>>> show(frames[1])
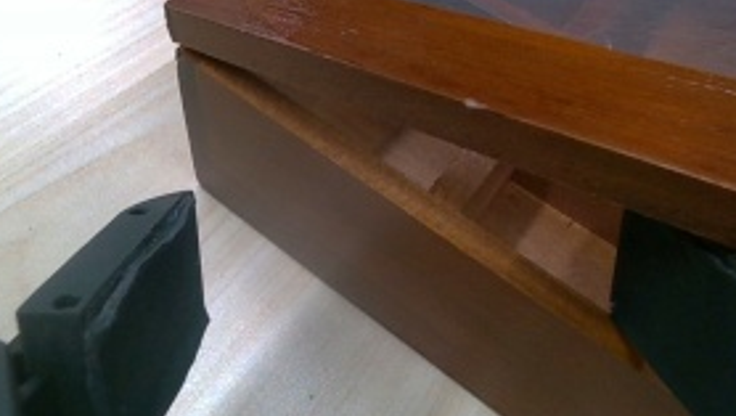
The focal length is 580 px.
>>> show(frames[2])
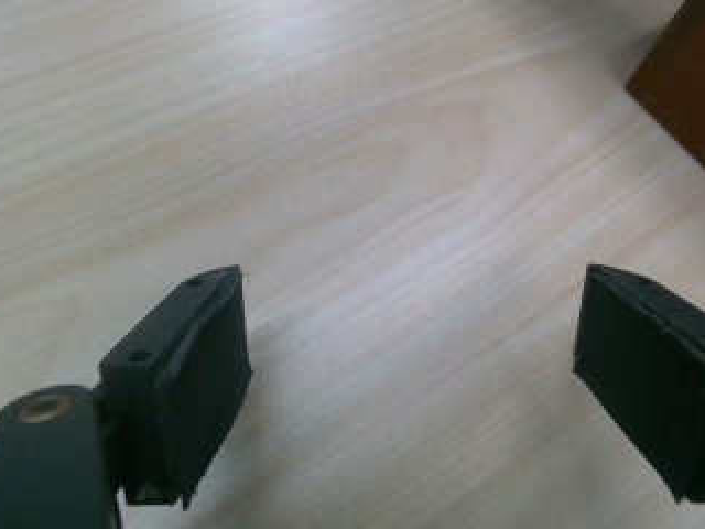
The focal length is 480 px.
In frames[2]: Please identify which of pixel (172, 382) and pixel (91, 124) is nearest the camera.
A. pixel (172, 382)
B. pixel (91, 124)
A
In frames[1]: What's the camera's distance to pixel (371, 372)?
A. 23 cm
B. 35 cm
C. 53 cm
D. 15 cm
D
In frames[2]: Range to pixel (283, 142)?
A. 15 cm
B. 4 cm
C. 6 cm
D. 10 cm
A
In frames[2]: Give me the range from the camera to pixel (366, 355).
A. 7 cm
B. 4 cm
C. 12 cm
C
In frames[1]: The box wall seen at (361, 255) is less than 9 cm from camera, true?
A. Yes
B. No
B
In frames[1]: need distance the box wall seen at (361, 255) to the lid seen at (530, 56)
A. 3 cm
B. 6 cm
B
